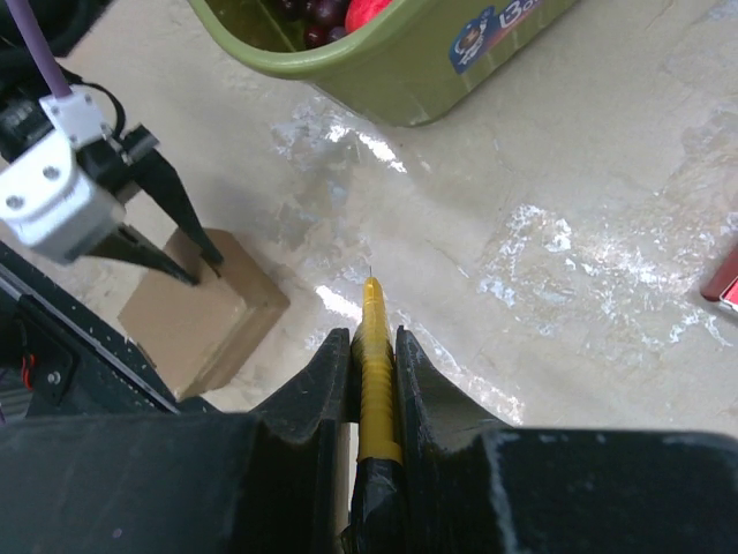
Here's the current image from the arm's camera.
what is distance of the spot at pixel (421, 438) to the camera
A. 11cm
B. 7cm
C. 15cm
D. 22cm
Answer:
B
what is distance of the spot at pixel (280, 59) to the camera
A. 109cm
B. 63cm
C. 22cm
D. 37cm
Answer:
C
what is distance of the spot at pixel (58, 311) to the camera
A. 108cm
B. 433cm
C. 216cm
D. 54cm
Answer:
D
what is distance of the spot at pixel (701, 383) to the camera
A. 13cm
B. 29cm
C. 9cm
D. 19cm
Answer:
B
